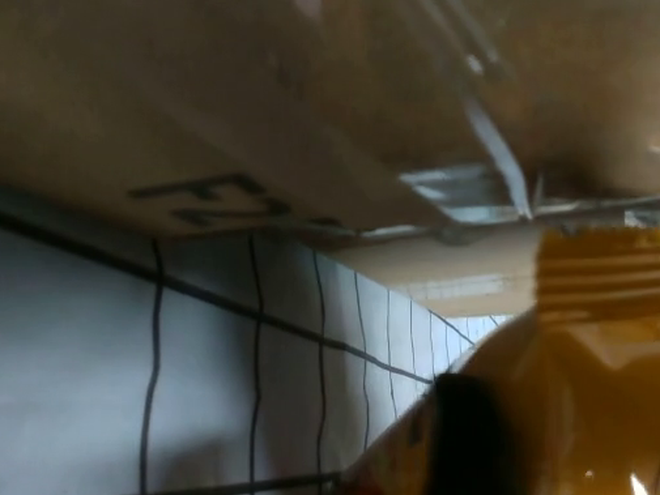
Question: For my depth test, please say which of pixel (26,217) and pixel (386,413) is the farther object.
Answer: Pixel (386,413).

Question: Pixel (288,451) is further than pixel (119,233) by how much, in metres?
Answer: Roughly 0.068 meters.

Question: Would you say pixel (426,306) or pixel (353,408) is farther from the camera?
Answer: Pixel (426,306).

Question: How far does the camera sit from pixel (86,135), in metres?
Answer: Roughly 0.093 meters.

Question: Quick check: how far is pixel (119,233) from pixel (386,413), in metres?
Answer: Roughly 0.191 meters.

